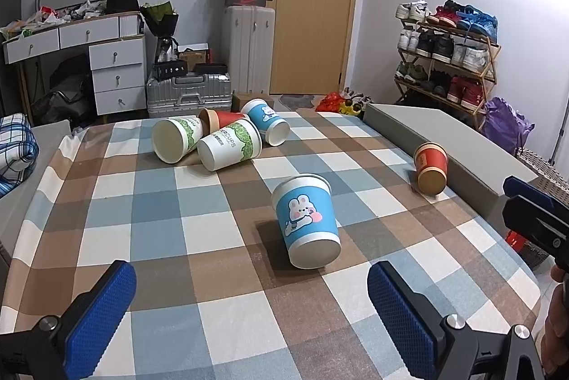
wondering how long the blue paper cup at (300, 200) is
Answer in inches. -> It's 3.9in long.
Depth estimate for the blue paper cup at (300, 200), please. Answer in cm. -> About 27.8cm from the camera.
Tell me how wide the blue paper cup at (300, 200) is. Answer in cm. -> Just about 5.5cm.
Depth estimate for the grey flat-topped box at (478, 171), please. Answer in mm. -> Roughly 397mm.
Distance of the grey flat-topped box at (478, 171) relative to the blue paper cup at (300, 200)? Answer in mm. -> I'd say 400mm.
